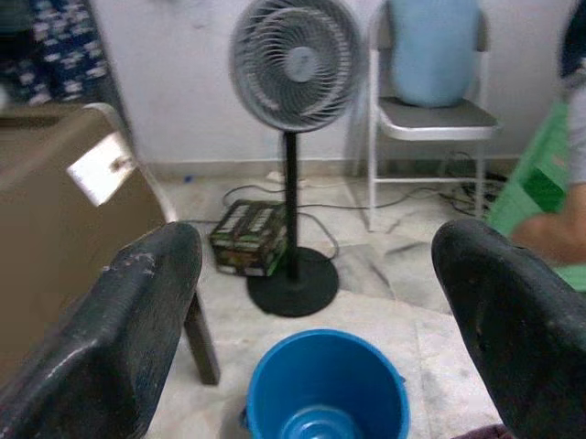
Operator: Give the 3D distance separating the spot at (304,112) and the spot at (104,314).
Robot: 0.725 m
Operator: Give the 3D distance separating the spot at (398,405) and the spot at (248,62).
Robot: 0.670 m
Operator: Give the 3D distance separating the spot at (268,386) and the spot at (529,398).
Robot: 0.719 m
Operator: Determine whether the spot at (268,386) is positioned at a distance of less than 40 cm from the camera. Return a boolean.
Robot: False
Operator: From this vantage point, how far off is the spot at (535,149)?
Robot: 1.045 m
